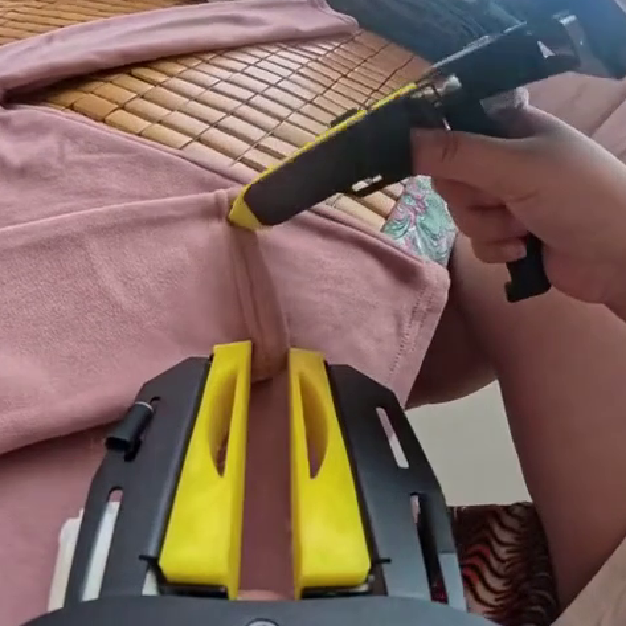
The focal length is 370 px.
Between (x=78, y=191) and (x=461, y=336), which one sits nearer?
(x=78, y=191)

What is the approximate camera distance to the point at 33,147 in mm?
220

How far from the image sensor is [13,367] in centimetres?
15.3

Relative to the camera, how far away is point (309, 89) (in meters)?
0.375

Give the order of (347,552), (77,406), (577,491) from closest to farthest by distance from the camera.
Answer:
(347,552) → (77,406) → (577,491)

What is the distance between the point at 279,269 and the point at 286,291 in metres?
0.016

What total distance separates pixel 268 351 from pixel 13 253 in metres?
0.164

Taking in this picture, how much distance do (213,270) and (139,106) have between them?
207 millimetres

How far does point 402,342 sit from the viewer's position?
24.3 centimetres

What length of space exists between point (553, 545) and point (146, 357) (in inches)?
12.60

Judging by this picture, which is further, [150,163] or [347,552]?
[150,163]

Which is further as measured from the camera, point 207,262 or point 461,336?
point 461,336

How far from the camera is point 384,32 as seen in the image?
515 millimetres

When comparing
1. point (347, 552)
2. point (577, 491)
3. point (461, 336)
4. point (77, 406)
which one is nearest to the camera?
point (347, 552)

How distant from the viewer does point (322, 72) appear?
403 millimetres

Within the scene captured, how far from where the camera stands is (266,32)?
1.384ft

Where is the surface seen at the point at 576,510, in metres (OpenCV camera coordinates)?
(0.190, 0.133, 0.205)

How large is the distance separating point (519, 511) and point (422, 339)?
0.215 metres

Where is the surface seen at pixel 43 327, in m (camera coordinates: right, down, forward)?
(-0.145, 0.005, 0.169)

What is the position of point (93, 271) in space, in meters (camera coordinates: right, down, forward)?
(-0.125, -0.025, 0.190)

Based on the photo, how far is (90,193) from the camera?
0.709 ft

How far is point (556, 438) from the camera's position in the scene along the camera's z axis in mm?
235

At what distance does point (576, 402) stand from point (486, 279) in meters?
0.132
